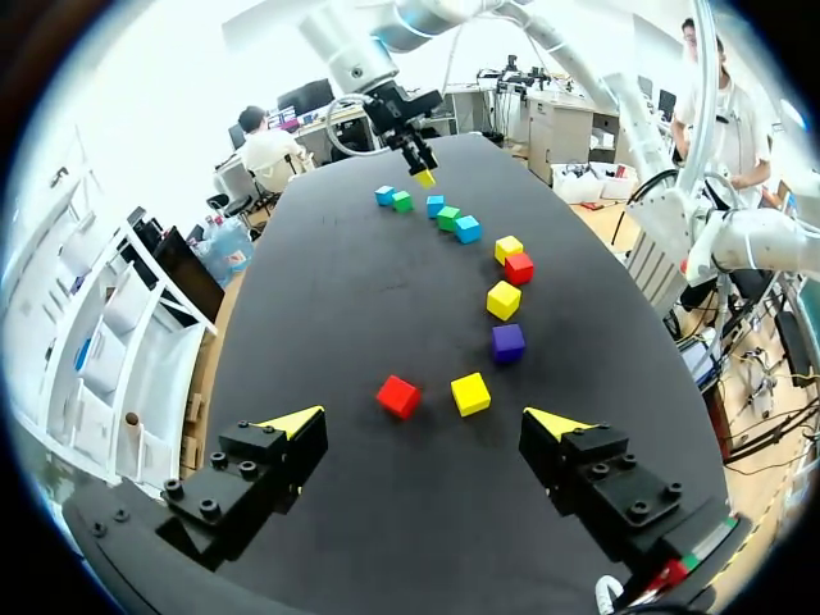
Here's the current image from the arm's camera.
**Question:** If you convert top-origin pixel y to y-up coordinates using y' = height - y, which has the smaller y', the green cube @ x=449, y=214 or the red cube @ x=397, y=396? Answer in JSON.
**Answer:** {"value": "the red cube"}

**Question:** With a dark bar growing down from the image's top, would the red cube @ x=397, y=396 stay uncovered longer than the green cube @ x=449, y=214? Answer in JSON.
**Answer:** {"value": "yes"}

